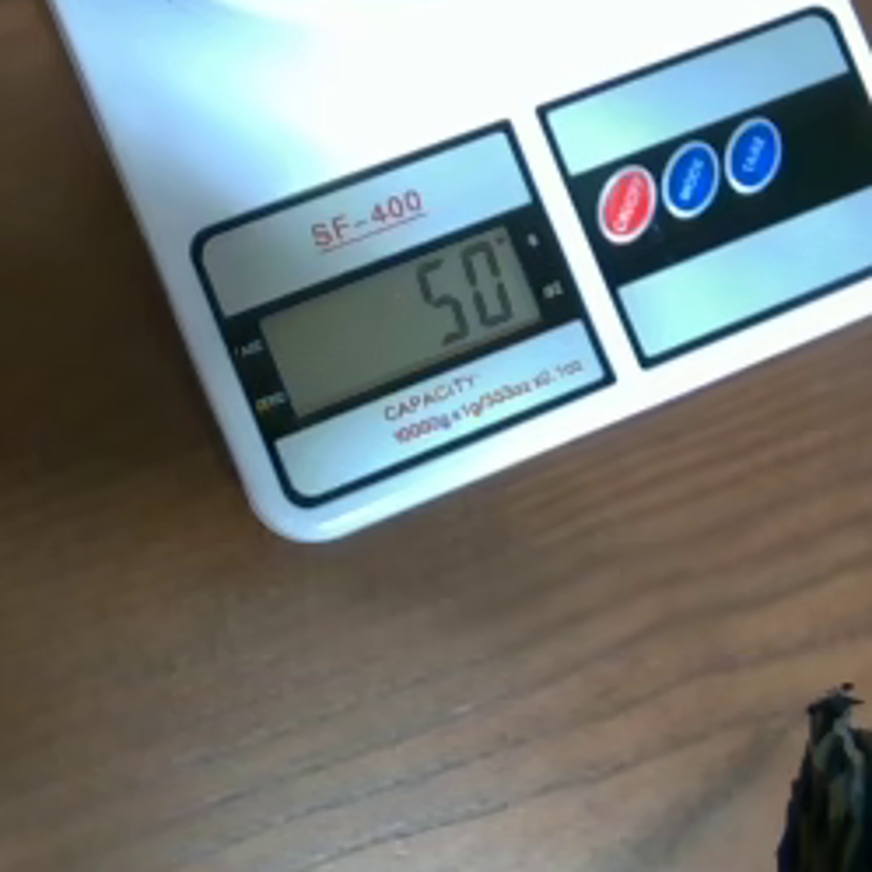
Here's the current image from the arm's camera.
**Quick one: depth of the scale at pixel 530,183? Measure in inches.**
Roughly 8.7 in from the viewpoint.

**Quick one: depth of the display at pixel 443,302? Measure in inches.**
Roughly 8.5 in from the viewpoint.

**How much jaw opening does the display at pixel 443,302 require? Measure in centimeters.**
2.0 cm

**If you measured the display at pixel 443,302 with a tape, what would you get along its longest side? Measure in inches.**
Maybe 2.0 in.

